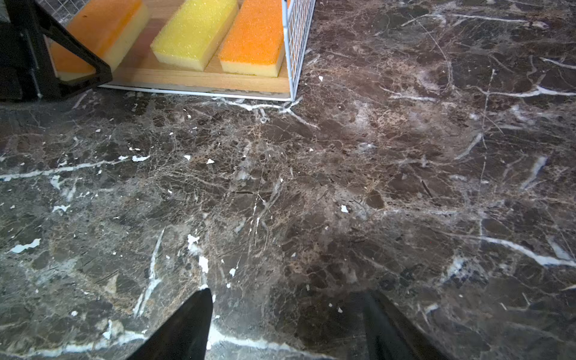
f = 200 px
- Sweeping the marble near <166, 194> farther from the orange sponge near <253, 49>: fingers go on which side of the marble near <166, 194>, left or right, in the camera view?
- Right.
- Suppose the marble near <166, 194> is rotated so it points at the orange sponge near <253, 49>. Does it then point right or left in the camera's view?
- Right.
